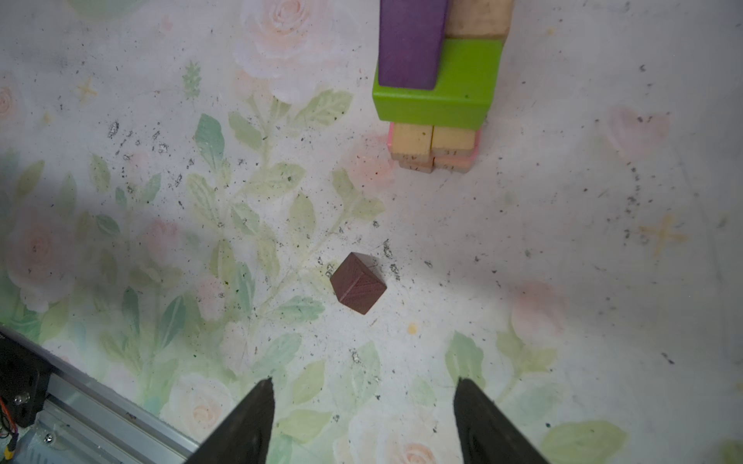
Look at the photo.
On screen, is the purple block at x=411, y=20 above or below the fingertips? Above.
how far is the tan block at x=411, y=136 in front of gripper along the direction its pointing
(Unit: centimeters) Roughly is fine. ~11 centimetres.
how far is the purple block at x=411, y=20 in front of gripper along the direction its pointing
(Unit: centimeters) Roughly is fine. ~8 centimetres.
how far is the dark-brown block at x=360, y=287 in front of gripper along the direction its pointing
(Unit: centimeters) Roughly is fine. ~10 centimetres.
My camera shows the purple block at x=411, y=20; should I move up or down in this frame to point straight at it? Up.
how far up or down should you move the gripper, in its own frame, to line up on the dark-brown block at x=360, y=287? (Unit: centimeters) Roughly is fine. Down 3 centimetres.
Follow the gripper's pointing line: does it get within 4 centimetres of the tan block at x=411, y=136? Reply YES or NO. NO.
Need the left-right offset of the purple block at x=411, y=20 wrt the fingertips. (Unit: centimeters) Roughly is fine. Right 2 centimetres.
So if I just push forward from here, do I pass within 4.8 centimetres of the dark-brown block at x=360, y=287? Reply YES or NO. YES.
